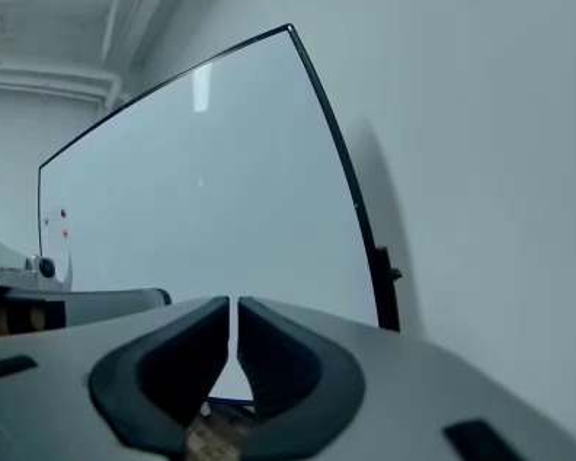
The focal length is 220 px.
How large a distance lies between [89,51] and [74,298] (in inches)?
108.03

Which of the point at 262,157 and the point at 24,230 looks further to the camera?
the point at 24,230

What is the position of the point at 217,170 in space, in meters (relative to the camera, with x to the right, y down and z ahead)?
(-0.156, -0.134, 0.463)

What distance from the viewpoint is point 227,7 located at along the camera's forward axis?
2.987 ft

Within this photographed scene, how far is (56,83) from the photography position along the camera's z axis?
0.886 m

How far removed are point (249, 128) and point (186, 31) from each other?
160.6 cm

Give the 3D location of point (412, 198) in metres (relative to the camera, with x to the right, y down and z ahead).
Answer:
(0.370, -0.083, 0.638)

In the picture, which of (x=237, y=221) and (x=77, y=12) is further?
(x=77, y=12)

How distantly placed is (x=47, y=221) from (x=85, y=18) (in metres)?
2.220

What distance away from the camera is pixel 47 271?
11.6 centimetres

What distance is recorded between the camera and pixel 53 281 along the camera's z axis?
0.119 m

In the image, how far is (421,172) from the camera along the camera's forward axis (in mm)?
615

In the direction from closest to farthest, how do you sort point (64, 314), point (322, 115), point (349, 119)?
1. point (64, 314)
2. point (322, 115)
3. point (349, 119)

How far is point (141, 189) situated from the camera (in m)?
0.484

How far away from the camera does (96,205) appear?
0.501 m

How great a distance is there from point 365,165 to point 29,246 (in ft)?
6.913

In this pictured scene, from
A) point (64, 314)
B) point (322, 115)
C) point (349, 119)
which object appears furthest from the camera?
point (349, 119)

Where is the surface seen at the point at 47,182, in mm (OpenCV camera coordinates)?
(-953, -159, 532)

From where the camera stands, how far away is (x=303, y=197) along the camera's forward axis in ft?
1.467

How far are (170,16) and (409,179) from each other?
7.856 ft

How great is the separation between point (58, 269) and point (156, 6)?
2.161 m

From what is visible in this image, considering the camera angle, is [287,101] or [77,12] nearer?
[287,101]

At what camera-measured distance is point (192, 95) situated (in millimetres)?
464
